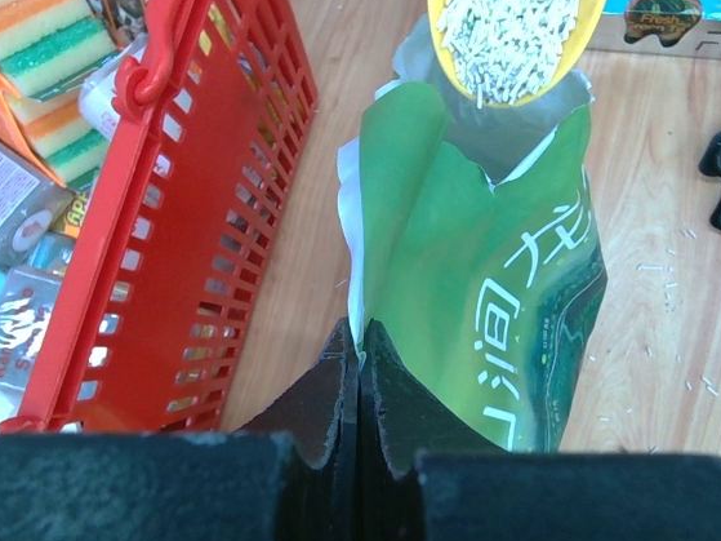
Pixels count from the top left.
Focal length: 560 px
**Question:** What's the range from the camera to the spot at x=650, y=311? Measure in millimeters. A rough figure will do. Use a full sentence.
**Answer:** The estimated depth of the spot at x=650, y=311 from the camera is 386 millimetres.

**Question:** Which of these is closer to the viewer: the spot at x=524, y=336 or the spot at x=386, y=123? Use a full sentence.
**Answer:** Looking at the spot at x=524, y=336 and the spot at x=386, y=123, the camera sits closer to the spot at x=386, y=123.

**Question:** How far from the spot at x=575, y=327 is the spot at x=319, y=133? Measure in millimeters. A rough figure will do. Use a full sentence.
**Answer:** The distance of the spot at x=319, y=133 from the spot at x=575, y=327 is about 266 millimetres.

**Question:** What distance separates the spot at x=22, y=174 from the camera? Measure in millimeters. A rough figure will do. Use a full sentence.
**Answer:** The spot at x=22, y=174 is at a depth of 390 millimetres.

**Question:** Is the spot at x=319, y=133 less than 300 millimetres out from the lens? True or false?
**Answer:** False

